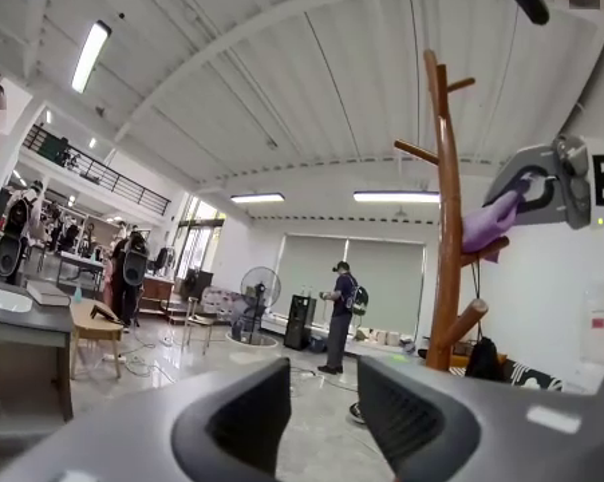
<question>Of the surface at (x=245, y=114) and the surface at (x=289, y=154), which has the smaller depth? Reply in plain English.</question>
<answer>Closer: the surface at (x=245, y=114)</answer>
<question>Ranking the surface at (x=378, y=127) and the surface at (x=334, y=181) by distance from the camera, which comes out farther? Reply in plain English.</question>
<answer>The more distant is the surface at (x=334, y=181).</answer>
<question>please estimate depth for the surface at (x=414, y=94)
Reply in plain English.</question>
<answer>It's about 139 centimeters away.</answer>
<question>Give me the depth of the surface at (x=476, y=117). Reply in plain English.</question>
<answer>Approximately 131 centimeters.</answer>
